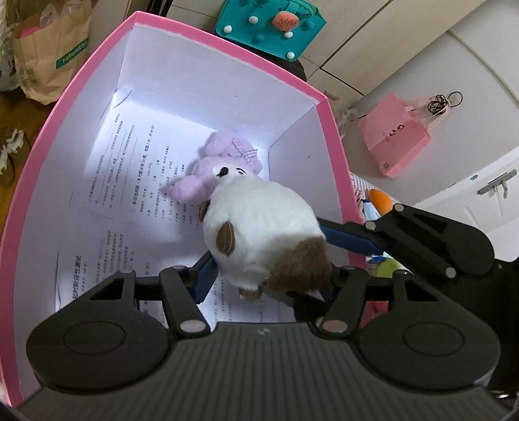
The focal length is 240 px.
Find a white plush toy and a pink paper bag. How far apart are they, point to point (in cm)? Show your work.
White plush toy: at (263, 235), depth: about 12.6 cm
Pink paper bag: at (395, 129), depth: about 89.4 cm
Gap across the image: about 65.5 cm
Depth gap = 89.4 - 12.6 = 76.8 cm
Total distance = sqrt(gap across the image^2 + depth gap^2) = sqrt(65.5^2 + 76.8^2) = 100.9 cm
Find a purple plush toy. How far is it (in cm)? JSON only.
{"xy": [229, 154], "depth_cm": 22.8}
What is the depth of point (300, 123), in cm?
25.4
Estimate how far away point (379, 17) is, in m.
0.689
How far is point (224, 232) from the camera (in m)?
0.130
